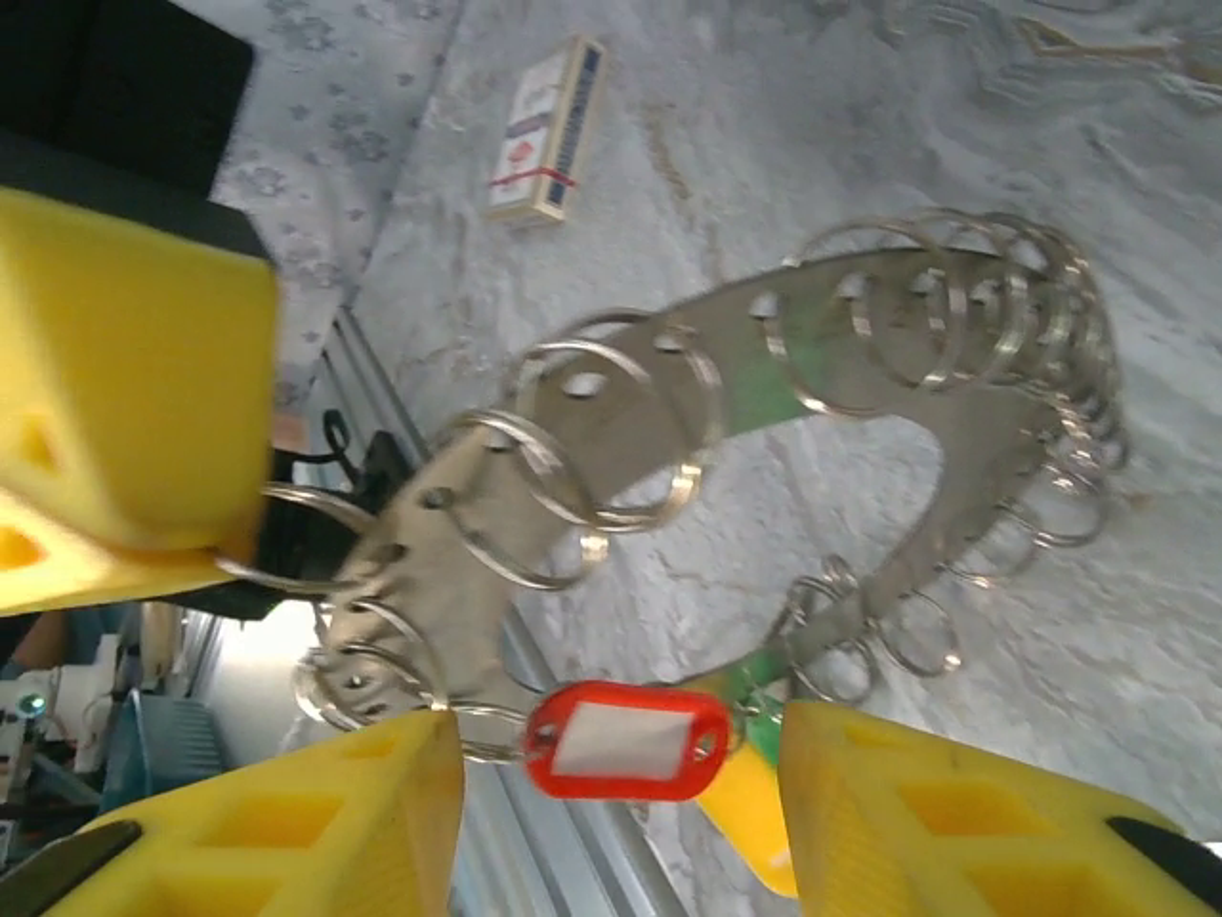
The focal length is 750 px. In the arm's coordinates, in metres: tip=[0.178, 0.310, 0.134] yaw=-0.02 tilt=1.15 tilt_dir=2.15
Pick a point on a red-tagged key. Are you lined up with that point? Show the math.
Red-tagged key: pixel (627, 742)
Going straight down, the gripper lands at: (1041, 750)
Offset right in the image ≈ -0.025 m
Offset up in the image ≈ 0.001 m
Image right, in the arm's axes = (cos(yaw), sin(yaw)) = (cos(-0.02), sin(-0.02)) = (1.000, -0.020)
Image up, in the arm's axes = (-sin(yaw), cos(yaw)) = (0.020, 1.000)
Move = offset right · image right + offset up · image up = -0.025 · (1.000, -0.020) + 0.001 · (0.020, 1.000) = (-0.025, 0.002) m
Target = tip + move = (0.178, 0.310) + (-0.025, 0.002) = (0.153, 0.312) m
Length of the move = √((-0.025)² + 0.002²) = 0.025 m
Lined up (within 0.02 m)? 0.025 ≥ 0.02, so no
